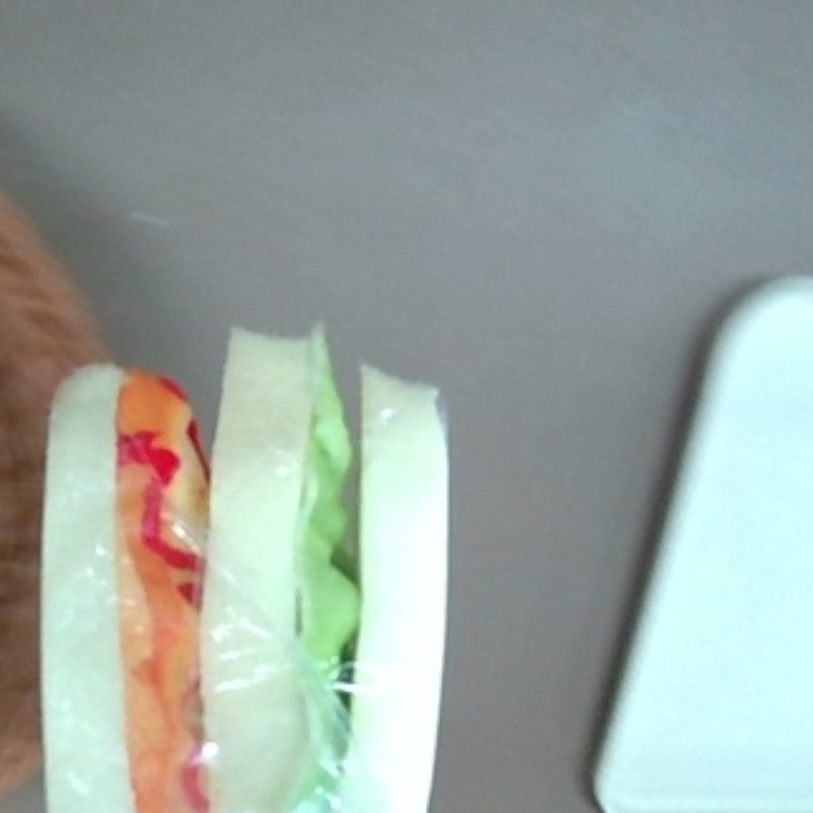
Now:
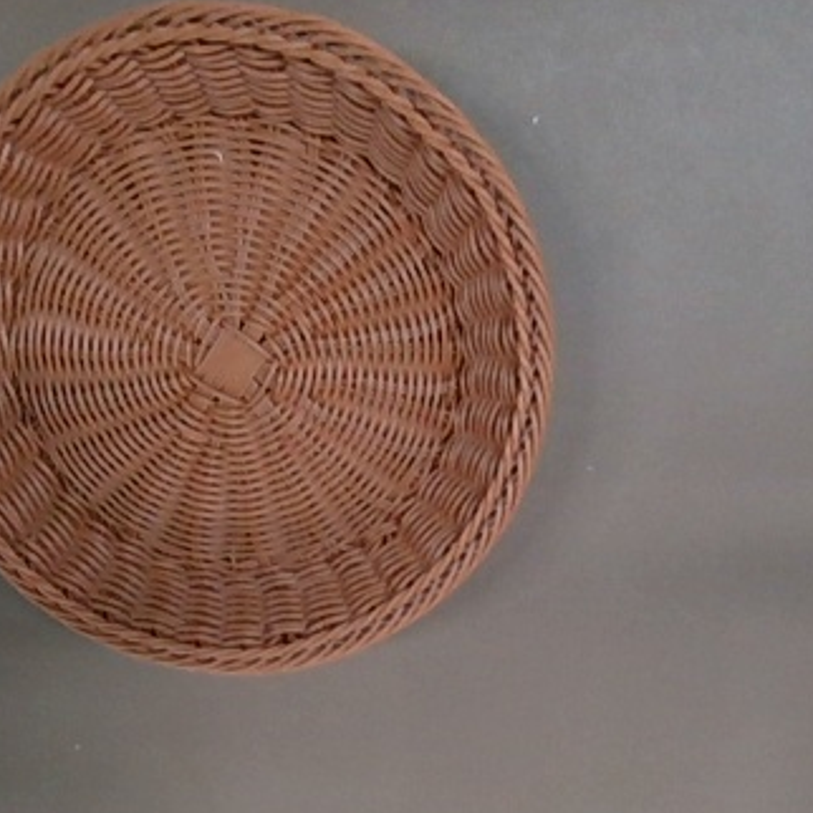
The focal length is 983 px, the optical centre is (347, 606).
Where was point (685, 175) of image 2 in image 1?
[335, 318]
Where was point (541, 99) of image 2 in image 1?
[158, 196]
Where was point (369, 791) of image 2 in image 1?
out of view
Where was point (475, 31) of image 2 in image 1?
[72, 92]
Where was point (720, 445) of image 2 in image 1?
hidden
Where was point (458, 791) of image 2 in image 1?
out of view
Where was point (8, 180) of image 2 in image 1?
out of view
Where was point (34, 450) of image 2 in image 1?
out of view
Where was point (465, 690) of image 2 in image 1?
out of view
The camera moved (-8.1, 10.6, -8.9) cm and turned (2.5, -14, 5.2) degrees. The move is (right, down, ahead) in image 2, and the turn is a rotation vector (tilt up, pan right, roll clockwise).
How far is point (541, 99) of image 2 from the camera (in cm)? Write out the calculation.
In image 1: (158, 196)
Lens distortion: small
Corrected for the turn = (158, 196) rotated by (-2.5, 14, -5.2) degrees = (368, 261)
Shift in x = 368 − 541 = -173 px
Pixels from centre = 368 − 347 = 21 px
Depth = (focal length × move right − pixels from centre × move ahead) ÷ shift = (983 × (-8.1) − 21 × (-8.9)) ÷ (-173) = (-7962.3 − (-186.9)) ÷ (-173) = -7775.4 ÷ (-173) = 44.9 cm
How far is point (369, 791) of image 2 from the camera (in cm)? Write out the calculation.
In image 1: out of view, so can't triangulate
Estimated depth ≈ 58.1 cm
